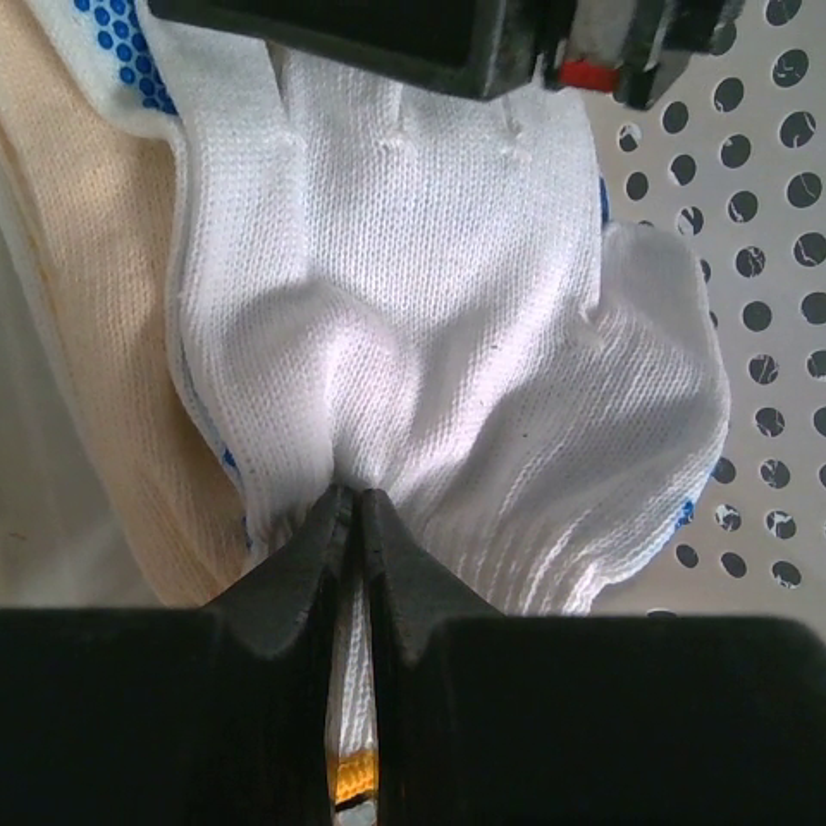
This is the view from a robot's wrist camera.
How far are the pincers' tips from the cream glove seen at column 80, row 310? Report lengths in cm. Format: JSON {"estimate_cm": 6.9}
The white glove seen at column 424, row 327 sideways from the fingers: how far? Report lengths in cm. Format: JSON Positive means right. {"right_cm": 1.4}
distance from camera to the white glove seen at column 424, row 327? Report lengths in cm. Format: JSON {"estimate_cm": 14.4}
